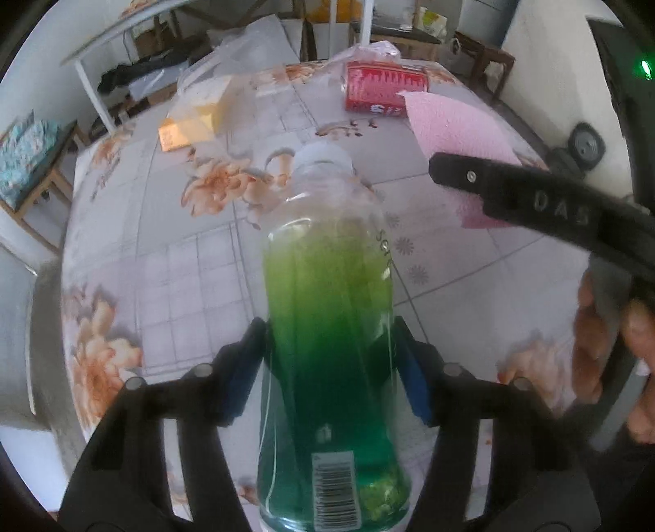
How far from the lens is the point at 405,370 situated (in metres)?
0.098

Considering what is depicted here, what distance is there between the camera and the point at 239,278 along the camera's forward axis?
0.181 m

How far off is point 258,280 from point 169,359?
0.096 metres

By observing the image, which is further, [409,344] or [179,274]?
[179,274]

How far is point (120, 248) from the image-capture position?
18.8cm

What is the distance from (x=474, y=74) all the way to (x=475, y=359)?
183.7cm

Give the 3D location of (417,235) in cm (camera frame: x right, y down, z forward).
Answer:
(7.2, -2.2, 19.6)

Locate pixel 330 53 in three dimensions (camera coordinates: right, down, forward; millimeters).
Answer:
(6, -1209, 1075)

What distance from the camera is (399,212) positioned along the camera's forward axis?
205 mm

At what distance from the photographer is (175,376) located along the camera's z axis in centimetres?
14.8

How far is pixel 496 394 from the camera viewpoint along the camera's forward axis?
0.064 metres

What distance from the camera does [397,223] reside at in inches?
7.89

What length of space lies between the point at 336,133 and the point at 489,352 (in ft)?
0.846

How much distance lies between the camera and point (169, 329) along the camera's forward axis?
16.2cm

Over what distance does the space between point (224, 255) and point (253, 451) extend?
0.149 metres

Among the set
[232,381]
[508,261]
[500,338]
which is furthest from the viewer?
[508,261]

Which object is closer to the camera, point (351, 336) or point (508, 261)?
point (351, 336)
